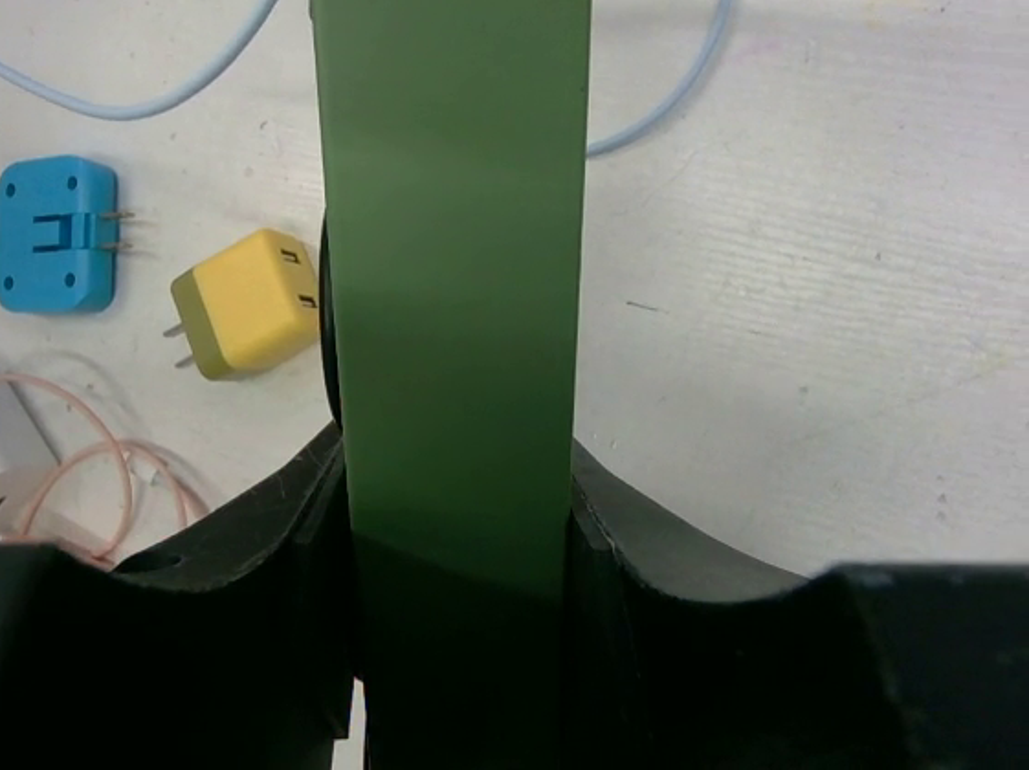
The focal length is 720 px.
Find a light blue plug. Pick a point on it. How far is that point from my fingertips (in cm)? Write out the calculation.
Where the fingertips would meet: at (450, 428), depth ≈ 14.9 cm
Light blue plug: at (57, 219), depth ≈ 29.8 cm
Ahead = object depth − fingertip depth = 29.8 − 14.9 = 14.9 cm
Right of the fingertips ≈ -16.5 cm
Down from the fingertips ≈ -6.9 cm
Distance = √(ahead² + right² + down²) = √(14.9² + (-16.5)² + (-6.9)²) = 23.3 cm
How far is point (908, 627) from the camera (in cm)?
3.2
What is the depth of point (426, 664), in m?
0.099
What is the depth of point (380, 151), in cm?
7.6
